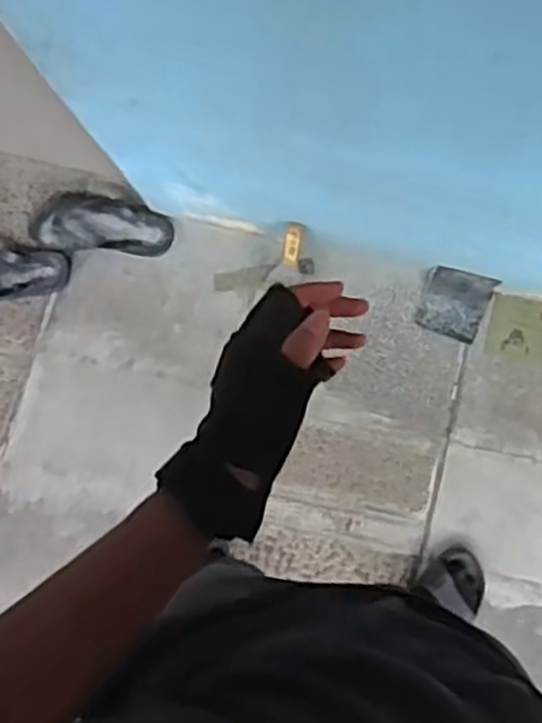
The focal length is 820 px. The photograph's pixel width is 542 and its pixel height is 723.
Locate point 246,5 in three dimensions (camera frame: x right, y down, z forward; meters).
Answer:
(-0.023, -0.362, 0.805)

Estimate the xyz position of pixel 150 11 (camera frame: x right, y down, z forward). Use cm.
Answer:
(-12.4, -37.2, 85.2)

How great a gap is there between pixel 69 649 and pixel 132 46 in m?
0.69

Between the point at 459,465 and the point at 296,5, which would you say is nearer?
the point at 296,5

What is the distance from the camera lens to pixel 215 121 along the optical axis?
1129mm

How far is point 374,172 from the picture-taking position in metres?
1.15

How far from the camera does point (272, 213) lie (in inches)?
58.32

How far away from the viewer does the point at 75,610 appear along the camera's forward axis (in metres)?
0.52

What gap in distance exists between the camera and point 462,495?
1568mm

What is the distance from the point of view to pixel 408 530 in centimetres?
156.9

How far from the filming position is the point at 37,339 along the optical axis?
1705 mm

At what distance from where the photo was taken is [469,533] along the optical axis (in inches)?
61.28

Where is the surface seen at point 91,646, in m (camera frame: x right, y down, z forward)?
(-0.100, 0.162, 0.510)

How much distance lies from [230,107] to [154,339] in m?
0.69

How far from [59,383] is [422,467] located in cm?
73.1

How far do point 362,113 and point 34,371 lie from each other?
3.179 feet

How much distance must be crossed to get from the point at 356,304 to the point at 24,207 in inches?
51.77

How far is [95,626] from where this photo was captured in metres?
0.52

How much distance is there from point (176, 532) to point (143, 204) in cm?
124.6
